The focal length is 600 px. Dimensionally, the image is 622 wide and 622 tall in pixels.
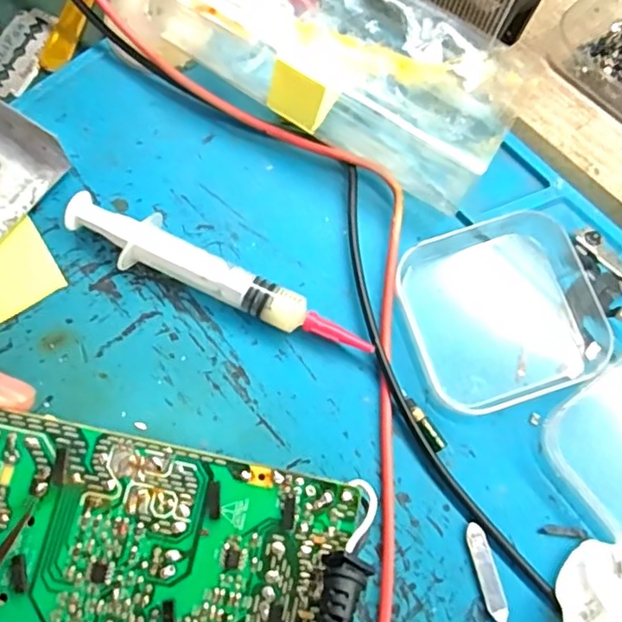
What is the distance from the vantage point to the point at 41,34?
253 millimetres

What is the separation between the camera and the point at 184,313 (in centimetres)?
21.9

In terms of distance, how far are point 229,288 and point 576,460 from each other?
0.134 metres

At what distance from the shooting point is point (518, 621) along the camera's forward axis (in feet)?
0.631

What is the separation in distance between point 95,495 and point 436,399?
0.378ft

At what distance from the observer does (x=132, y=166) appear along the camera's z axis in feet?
0.768

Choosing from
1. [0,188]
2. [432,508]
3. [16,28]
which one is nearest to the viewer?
[432,508]

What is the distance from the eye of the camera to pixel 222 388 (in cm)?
21.2

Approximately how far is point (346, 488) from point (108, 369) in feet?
0.310

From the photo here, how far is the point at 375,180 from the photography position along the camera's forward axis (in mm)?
233

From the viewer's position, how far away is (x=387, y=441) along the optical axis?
0.681ft

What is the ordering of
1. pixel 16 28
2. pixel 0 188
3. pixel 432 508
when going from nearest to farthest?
pixel 432 508 < pixel 0 188 < pixel 16 28

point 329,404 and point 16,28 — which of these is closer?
point 329,404

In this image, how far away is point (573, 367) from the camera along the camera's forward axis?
21.3cm

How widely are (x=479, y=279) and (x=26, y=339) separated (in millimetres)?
164

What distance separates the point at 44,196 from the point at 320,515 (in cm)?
15.4

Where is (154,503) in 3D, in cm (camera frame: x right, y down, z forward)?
(-4.6, 5.6, 17.5)

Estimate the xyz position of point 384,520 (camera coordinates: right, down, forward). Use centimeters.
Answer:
(2.4, 6.9, 20.0)

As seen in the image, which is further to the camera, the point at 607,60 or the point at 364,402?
the point at 607,60

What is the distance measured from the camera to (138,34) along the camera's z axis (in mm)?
240

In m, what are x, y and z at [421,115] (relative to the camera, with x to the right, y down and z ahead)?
(0.037, -0.066, 0.203)

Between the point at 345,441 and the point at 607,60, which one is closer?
the point at 345,441

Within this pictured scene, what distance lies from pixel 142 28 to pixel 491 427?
0.663 ft
